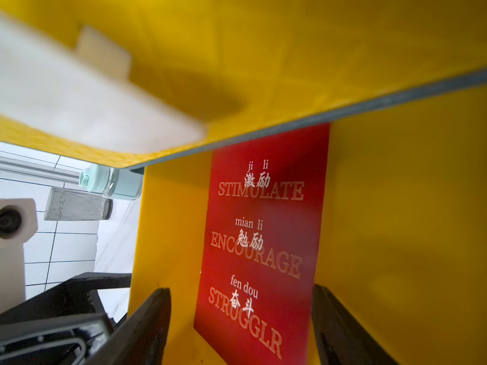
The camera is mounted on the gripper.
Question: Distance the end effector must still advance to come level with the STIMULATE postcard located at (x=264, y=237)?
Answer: 0.038 m

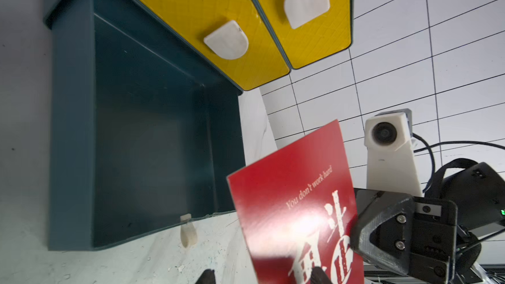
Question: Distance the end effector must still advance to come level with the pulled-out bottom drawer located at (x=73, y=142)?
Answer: 0.053 m

